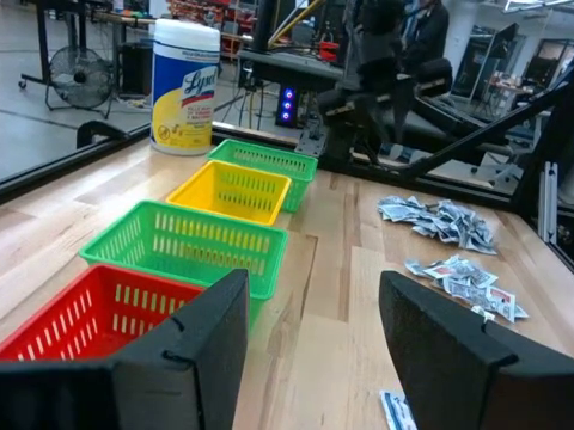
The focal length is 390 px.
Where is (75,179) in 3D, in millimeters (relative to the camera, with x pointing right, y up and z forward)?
(-258, 43, 469)

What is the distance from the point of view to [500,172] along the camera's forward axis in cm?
69.9

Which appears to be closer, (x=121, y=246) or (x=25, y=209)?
(x=121, y=246)

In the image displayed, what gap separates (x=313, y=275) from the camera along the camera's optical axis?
0.36m

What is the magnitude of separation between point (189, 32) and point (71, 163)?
0.26 meters

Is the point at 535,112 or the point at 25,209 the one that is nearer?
the point at 25,209

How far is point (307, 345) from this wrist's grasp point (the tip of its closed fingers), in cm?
19.7

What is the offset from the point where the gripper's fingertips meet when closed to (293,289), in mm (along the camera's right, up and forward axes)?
(-3, -46, 234)

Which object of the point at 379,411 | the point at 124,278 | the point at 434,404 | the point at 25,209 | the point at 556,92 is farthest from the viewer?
the point at 556,92

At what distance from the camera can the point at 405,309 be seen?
0.09m

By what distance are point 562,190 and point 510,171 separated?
8.7 cm

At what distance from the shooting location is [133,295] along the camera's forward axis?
280 mm

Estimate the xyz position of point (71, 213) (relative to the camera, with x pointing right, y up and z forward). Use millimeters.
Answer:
(-229, 2, 406)

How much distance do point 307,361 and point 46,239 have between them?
0.27m

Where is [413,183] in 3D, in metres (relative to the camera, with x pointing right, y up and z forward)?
(0.204, 0.051, 0.629)

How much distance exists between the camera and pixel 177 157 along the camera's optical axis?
0.57 m

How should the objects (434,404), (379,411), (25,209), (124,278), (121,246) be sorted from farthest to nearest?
(25,209) > (121,246) > (124,278) > (379,411) > (434,404)

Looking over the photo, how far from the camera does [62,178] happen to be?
1.534ft

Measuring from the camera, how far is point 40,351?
227 mm

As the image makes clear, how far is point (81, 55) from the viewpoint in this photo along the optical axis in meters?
3.14

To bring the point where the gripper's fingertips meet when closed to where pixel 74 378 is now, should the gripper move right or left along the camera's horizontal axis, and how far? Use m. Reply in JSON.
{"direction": "left", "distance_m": 0.028}

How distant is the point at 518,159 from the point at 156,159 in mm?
616

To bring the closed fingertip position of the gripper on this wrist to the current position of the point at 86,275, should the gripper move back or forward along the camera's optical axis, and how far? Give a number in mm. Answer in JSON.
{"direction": "forward", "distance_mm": 148}

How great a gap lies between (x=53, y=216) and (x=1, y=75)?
164.57 inches

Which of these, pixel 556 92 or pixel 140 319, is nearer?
pixel 140 319

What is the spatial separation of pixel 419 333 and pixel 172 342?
50 millimetres

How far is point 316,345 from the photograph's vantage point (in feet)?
0.95
